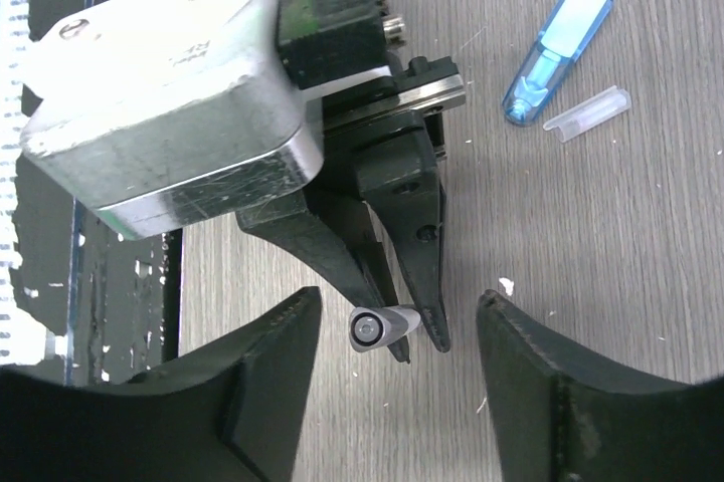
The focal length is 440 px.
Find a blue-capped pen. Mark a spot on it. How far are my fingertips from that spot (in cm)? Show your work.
Where the fingertips would meet: pixel (395, 299), depth: about 14.9 cm
Blue-capped pen: pixel (541, 74), depth: about 22.9 cm
Forward = object depth - fingertip depth = 22.9 - 14.9 = 8.0 cm
Right of the fingertips: about 7.6 cm
Down from the fingertips: about -10.9 cm
Distance = sqrt(forward^2 + right^2 + down^2) = sqrt(8.0^2 + 7.6^2 + (-10.9)^2) = 15.5 cm
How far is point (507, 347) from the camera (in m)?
0.10
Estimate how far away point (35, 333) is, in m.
0.26
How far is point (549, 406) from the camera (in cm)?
7.4
